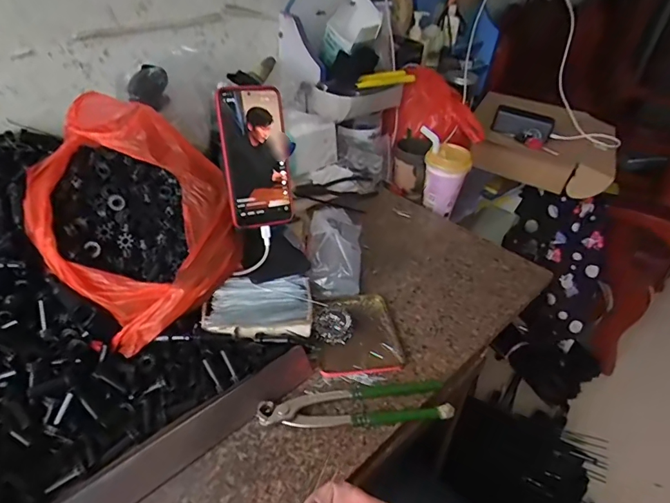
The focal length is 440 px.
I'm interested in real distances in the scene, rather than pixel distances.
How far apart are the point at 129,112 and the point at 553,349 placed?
1.392m

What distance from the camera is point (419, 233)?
756mm

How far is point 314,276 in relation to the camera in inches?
22.87

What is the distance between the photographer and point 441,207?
2.785ft

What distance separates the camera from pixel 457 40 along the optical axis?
1.232 meters

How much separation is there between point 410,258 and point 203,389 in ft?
1.213

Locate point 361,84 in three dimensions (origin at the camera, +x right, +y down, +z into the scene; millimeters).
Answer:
(52, -333, 872)

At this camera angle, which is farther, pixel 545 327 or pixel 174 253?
pixel 545 327

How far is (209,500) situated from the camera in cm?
38.5

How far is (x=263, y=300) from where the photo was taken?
536 mm

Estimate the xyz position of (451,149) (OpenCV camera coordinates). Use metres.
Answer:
(0.210, -0.182, 0.784)

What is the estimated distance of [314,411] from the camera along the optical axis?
45.8 cm

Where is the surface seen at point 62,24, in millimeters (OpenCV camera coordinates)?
(-399, -333, 641)

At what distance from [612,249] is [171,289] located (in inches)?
48.98

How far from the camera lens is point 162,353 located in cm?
47.5

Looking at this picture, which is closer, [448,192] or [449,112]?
[448,192]

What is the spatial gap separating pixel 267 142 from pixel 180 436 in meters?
0.335

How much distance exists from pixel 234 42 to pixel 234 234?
489 mm

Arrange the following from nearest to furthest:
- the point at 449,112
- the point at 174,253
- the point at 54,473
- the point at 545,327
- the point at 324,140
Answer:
1. the point at 54,473
2. the point at 174,253
3. the point at 324,140
4. the point at 449,112
5. the point at 545,327

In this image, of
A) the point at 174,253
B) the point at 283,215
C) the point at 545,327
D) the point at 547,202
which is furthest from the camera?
the point at 545,327

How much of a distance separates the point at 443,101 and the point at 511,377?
0.961 m

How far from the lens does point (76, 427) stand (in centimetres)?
40.8
